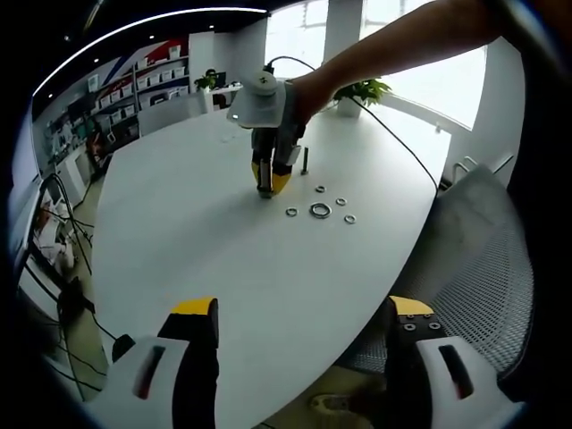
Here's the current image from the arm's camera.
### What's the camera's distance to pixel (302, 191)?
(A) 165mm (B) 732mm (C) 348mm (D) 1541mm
(C) 348mm

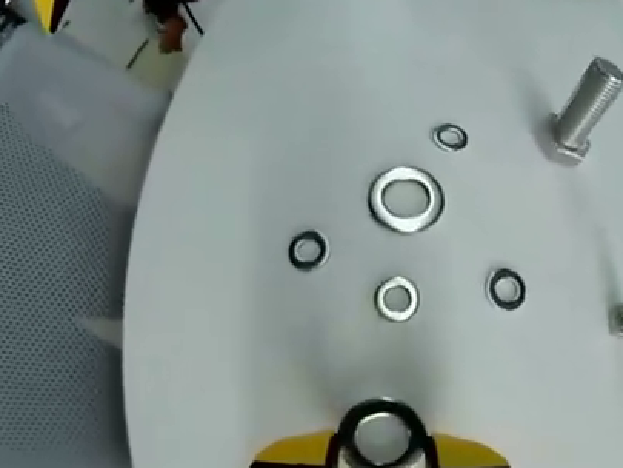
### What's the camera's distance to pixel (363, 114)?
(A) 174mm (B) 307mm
(A) 174mm

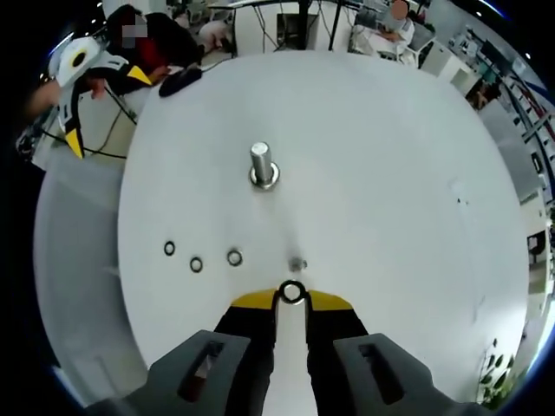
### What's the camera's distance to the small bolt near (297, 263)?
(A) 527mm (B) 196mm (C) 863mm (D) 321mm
(B) 196mm

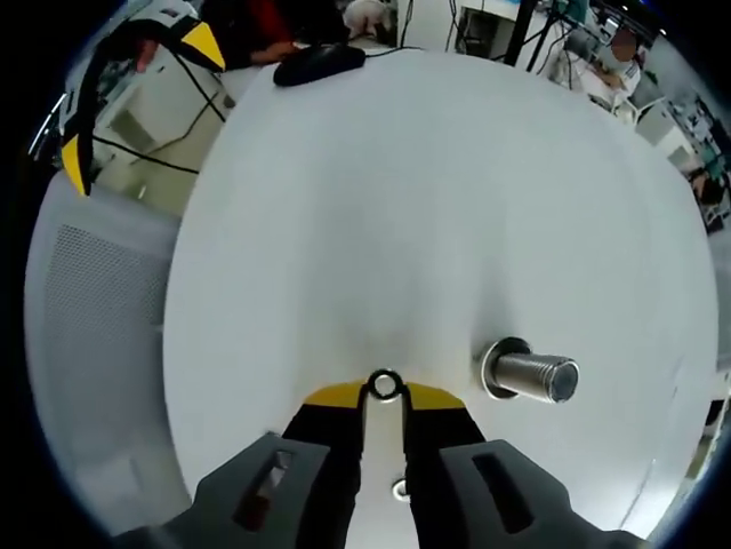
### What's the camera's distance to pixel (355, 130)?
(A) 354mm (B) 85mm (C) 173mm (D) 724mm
(C) 173mm

